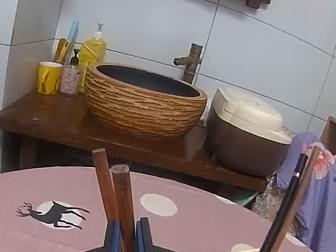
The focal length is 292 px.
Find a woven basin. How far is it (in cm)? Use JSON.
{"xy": [146, 101], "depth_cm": 73.3}
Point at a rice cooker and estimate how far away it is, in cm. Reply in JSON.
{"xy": [250, 129], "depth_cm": 68.9}
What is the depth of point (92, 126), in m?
0.811
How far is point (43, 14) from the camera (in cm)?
87.7
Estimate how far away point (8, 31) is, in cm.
70.0
